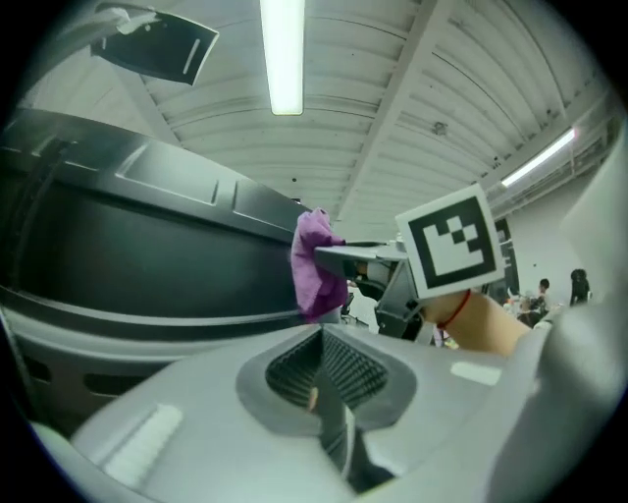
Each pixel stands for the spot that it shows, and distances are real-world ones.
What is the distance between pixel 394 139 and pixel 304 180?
1.200 m

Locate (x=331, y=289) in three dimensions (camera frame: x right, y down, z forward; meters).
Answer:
(0.019, 0.051, 0.196)

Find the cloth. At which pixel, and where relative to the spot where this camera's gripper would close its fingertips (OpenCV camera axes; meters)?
[305,278], offset (-0.024, -0.017, 0.087)

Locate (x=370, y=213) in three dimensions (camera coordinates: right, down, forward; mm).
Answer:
(1046, -744, 2790)

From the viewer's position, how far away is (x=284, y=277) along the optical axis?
230 millimetres

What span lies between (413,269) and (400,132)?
174.9 cm

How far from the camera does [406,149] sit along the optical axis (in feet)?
4.323

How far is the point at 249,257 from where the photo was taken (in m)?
0.192

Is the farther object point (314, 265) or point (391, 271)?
point (314, 265)

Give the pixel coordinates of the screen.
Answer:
[129,246]

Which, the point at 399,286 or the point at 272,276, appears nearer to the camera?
the point at 399,286

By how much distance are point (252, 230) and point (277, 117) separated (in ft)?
4.685

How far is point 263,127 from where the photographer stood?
1.096 metres

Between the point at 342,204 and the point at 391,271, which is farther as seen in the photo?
the point at 342,204

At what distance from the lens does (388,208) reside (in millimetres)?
2613

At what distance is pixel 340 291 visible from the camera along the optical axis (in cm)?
20.0

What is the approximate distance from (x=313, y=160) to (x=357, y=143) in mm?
526

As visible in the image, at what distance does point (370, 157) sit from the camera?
50.07 inches

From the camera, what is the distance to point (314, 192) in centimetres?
216.1
